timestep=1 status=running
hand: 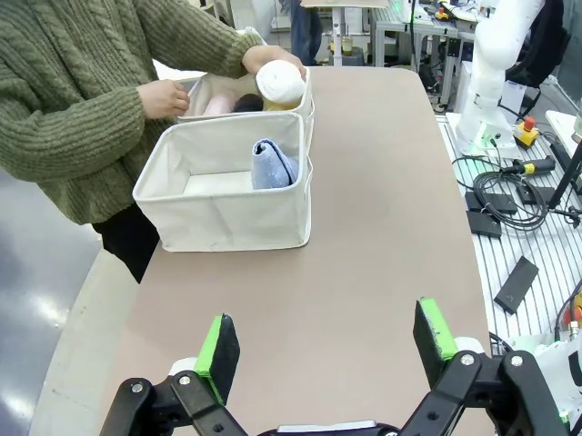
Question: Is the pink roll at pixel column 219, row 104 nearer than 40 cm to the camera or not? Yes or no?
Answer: no

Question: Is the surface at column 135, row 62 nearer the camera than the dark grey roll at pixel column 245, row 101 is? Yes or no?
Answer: yes

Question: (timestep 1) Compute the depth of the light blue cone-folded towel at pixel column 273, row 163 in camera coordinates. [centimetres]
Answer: 48.0 cm

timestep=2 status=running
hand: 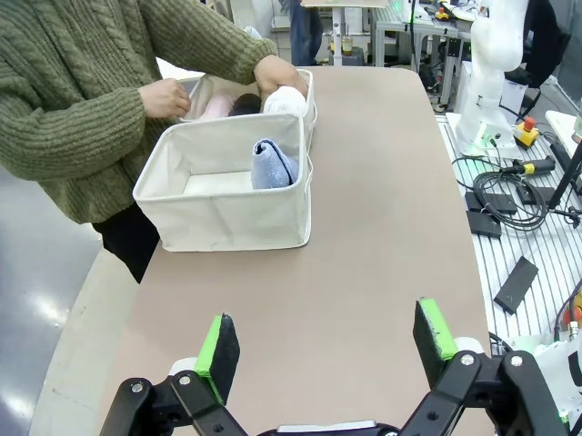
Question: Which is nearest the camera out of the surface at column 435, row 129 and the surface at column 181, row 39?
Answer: the surface at column 181, row 39

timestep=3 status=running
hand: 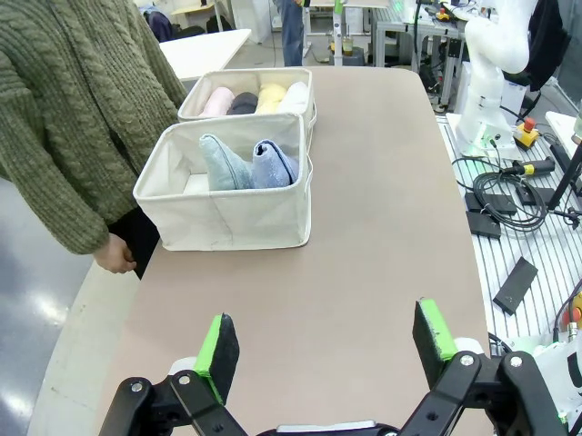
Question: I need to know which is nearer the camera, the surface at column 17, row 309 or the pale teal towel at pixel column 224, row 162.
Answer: the pale teal towel at pixel column 224, row 162

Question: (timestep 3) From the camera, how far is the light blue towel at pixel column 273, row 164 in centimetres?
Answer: 48.4 cm

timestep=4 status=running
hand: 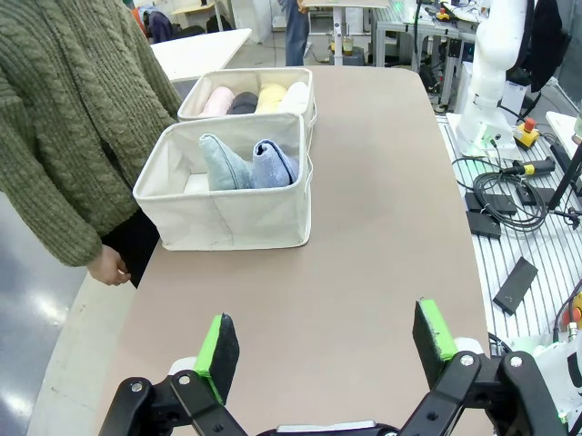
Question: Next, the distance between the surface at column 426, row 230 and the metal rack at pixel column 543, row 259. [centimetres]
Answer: 40.1 cm

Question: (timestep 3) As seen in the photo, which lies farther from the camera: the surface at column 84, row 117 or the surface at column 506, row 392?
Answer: the surface at column 84, row 117

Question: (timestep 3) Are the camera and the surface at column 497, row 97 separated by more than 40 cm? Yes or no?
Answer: yes

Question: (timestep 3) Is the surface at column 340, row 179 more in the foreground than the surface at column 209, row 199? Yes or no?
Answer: no

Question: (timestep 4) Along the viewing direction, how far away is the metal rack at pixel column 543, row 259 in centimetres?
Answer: 64.8 cm

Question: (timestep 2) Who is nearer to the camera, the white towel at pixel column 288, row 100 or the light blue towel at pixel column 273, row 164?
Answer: the light blue towel

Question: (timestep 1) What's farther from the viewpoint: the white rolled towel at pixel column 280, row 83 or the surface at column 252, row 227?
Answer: the white rolled towel at pixel column 280, row 83

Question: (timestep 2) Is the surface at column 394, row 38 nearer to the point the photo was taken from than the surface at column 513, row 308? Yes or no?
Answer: no

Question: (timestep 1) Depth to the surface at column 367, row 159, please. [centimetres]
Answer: 71.2 cm

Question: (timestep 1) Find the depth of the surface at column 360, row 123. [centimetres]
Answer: 80.5 cm

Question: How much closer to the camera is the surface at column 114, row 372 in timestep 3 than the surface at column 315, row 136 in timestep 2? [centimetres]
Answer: 33.5 cm

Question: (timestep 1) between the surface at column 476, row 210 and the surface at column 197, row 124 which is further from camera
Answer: the surface at column 476, row 210

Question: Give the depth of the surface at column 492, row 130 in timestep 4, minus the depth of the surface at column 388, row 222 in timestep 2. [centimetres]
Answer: 28.0 cm

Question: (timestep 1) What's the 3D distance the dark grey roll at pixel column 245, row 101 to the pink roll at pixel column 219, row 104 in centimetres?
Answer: 6.5 cm

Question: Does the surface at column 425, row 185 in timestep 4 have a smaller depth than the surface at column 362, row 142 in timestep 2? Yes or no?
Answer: yes

